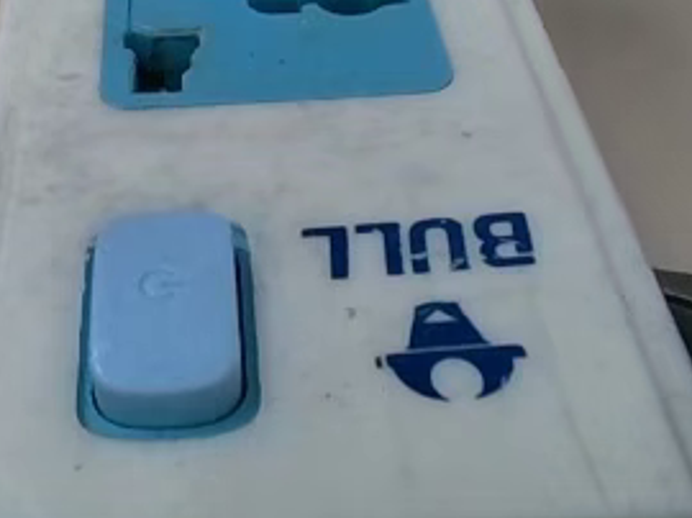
Seen from the camera, does reaching the power strip from its right put the hand between the pale blue switch and the power strip? no
Measuring sideways from the pale blue switch, which edge of the frame, left or right, could a ruler reach only in the longest distance? right
